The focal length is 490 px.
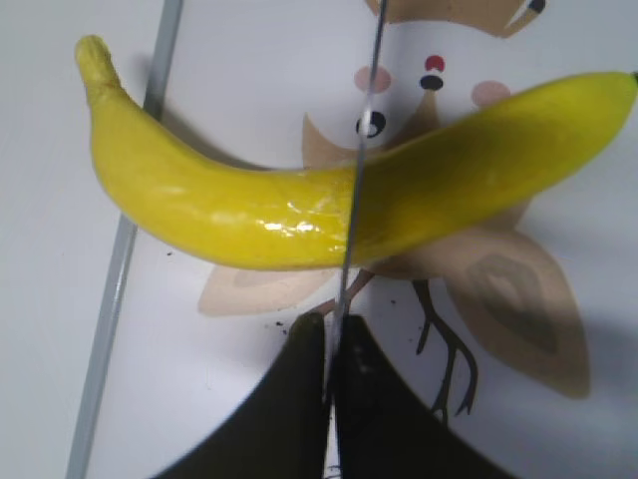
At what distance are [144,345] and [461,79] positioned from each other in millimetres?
144

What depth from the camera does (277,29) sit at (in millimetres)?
170

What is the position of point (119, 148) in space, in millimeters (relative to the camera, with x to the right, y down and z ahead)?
(-59, -22, 143)

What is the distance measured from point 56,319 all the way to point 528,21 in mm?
197

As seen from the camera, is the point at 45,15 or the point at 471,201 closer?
the point at 471,201

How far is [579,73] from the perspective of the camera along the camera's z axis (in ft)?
0.527

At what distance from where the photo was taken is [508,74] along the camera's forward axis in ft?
0.535

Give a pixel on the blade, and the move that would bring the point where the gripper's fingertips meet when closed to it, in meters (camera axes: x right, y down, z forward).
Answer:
[355, 199], offset (0.007, -0.039, 0.011)

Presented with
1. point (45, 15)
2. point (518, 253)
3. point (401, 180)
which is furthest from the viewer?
point (45, 15)

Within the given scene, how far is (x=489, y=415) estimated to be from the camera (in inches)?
6.35

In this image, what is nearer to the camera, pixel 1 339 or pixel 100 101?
pixel 100 101

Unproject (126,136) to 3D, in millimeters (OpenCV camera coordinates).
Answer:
(-57, -26, 144)

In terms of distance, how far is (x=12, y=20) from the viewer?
0.187 metres

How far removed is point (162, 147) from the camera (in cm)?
14.4

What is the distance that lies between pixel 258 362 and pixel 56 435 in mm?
80

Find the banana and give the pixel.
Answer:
(238, 209)

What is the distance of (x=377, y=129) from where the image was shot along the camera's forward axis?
16.8cm

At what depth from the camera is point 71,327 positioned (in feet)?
0.593

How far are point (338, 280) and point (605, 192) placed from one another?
0.298 feet
